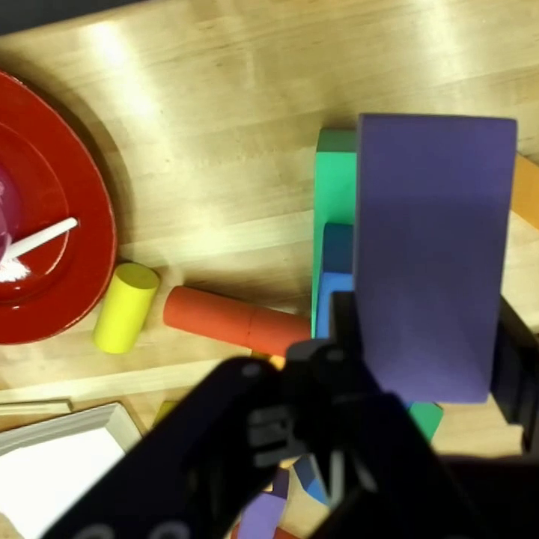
For my lab report, what is the width of the purple block at (436,159)? I need it in mm.
Answer:
approx. 37 millimeters
Length of the purple block at (436,159) (longest side)? I need it in mm.
Answer:
approx. 74 millimeters
